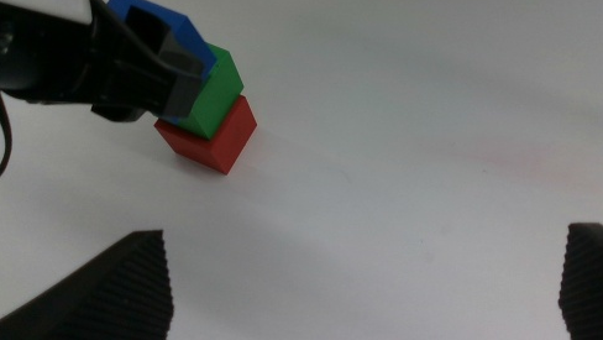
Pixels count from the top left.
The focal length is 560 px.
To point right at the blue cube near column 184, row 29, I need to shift 10.6 centimeters left and 0.7 centimeters up.
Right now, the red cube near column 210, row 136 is 31.9 centimeters from the gripper tips.
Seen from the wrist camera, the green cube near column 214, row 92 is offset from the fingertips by 10.2 centimeters left.
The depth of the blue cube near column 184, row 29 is 33.9 centimeters.
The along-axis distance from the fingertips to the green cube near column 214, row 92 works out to 28.0 centimeters.
